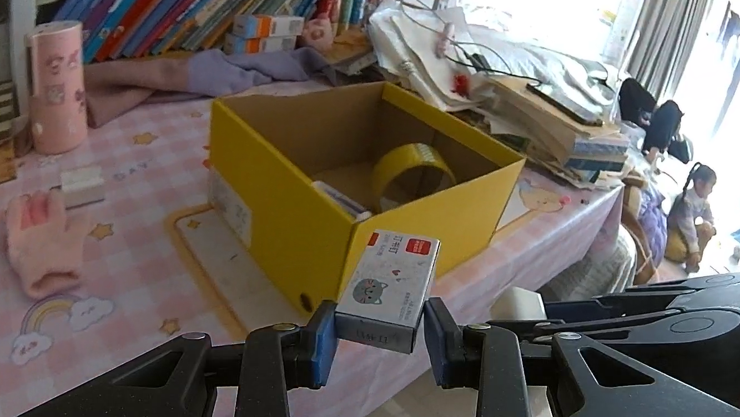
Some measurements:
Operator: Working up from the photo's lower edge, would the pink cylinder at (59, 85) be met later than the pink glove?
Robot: Yes.
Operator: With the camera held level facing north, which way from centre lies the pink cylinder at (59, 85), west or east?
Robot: West.
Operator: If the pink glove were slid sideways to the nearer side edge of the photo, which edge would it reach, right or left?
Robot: Left.
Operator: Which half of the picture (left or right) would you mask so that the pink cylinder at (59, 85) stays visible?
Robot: Right.
